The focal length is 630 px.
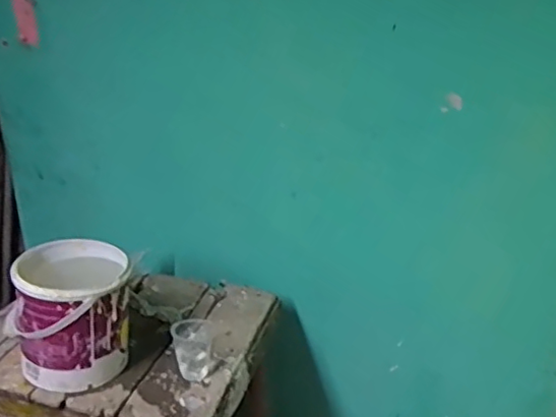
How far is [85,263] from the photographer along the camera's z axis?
44.11 inches

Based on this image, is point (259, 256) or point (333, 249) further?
point (259, 256)

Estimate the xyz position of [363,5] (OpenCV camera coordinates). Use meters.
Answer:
(0.156, -0.371, 1.147)

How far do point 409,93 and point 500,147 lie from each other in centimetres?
19.5

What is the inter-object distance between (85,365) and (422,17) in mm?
822

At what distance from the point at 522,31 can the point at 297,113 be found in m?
0.610

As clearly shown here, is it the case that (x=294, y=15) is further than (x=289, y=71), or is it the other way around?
(x=289, y=71)

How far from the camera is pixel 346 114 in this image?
128.7 centimetres

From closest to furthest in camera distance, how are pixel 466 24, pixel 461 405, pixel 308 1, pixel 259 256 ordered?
pixel 466 24, pixel 308 1, pixel 461 405, pixel 259 256

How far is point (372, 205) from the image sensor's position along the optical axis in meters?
1.296

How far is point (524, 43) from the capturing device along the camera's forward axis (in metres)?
1.042

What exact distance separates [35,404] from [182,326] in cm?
26.6

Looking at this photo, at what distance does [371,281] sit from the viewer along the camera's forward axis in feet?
4.391

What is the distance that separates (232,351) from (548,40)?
758mm

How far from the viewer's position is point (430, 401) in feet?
4.434

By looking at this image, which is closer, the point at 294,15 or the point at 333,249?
the point at 294,15

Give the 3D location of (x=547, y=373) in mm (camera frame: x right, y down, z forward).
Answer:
(536, 329, 1239)

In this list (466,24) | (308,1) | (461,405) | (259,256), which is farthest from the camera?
(259,256)

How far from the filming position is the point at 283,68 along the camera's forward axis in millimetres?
1423

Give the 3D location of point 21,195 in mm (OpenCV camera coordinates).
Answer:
(-672, -33, 1676)

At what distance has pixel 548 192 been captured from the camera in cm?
113.1

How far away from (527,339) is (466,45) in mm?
583

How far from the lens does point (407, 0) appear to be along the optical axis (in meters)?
1.111
